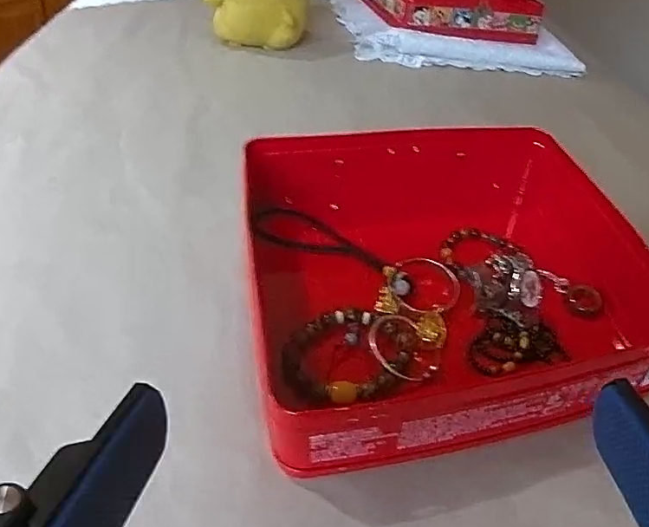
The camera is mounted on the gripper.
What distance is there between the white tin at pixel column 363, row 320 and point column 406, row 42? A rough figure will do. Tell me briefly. I don't see a white tin.
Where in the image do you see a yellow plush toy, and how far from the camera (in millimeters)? column 258, row 2, 611 mm
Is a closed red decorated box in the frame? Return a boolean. True
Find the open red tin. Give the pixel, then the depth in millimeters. column 345, row 171, 407 mm
